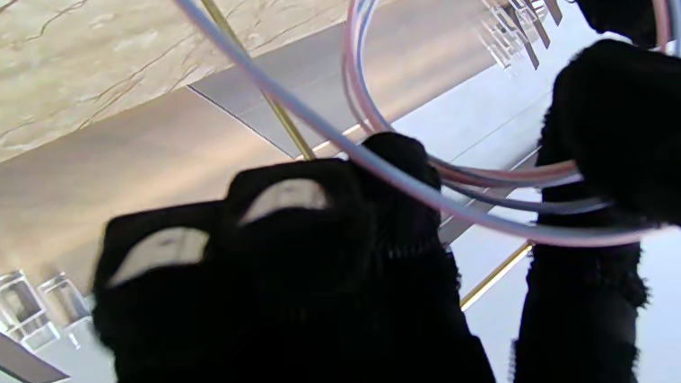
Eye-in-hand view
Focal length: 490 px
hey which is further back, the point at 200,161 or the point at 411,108 The point at 411,108, I'd say.
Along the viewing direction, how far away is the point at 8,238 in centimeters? I'd estimate 47.8 centimetres.
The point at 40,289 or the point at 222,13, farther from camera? I think the point at 40,289.
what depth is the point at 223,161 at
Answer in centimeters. I'd say 54.7 centimetres.
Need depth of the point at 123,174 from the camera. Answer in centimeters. Looks like 51.4 centimetres.
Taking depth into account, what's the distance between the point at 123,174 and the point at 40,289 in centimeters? 11.6 centimetres
